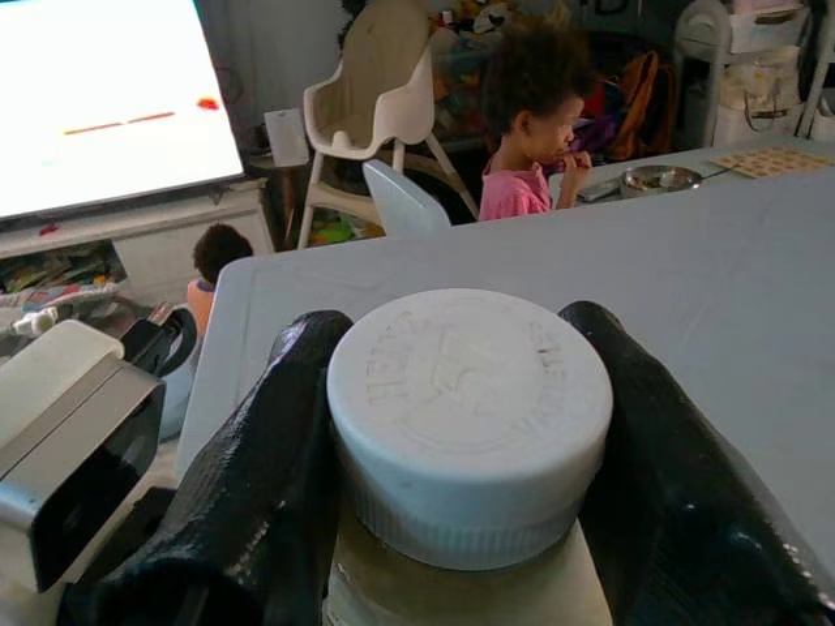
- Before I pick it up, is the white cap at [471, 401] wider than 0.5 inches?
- Yes.
